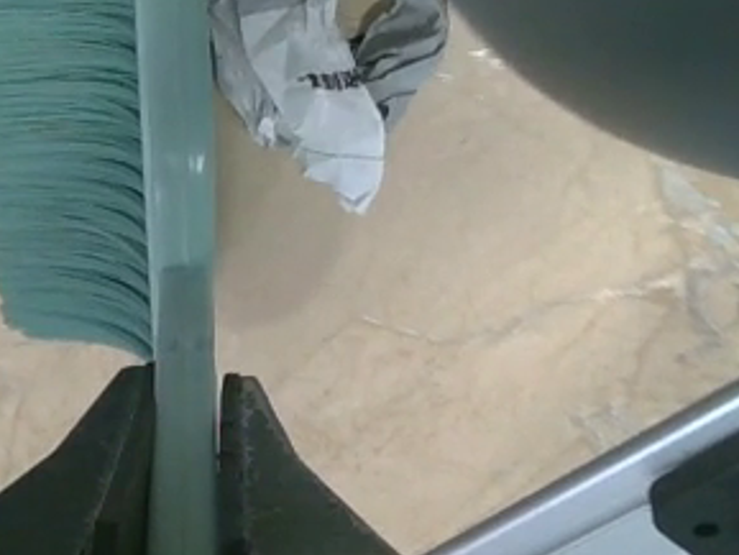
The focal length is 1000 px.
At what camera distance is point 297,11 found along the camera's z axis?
0.186 metres

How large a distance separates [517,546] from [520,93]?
149 millimetres

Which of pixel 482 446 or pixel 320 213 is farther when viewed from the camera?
pixel 482 446

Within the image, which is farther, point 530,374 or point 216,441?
point 530,374

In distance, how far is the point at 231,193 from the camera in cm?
23.0

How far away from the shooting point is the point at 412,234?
0.770 feet

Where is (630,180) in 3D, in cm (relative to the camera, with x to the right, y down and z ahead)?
(5.5, -2.1, 22.1)

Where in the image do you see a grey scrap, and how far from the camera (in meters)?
[290,42], 0.188 meters

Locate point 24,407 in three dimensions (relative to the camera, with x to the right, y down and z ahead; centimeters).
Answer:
(-10.1, 3.8, 28.4)

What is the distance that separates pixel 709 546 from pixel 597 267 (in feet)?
0.331

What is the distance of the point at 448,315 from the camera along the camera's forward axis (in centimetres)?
25.0

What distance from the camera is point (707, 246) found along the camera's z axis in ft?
0.759

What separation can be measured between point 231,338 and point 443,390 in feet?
0.187

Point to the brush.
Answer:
(70, 93)

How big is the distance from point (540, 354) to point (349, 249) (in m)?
0.056

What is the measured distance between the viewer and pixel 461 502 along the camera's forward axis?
0.969ft

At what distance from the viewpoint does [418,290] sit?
0.245 m

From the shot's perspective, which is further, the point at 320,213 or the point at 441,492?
the point at 441,492

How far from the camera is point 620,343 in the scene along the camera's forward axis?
0.252 metres
